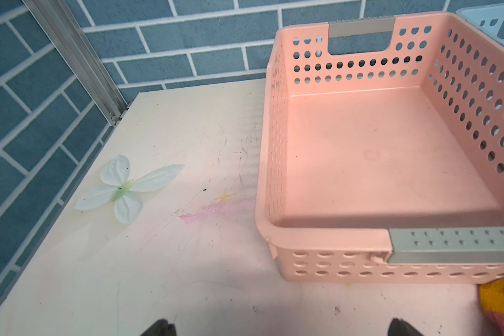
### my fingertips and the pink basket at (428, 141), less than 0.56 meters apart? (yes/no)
yes

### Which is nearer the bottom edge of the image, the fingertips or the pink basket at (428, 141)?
the fingertips

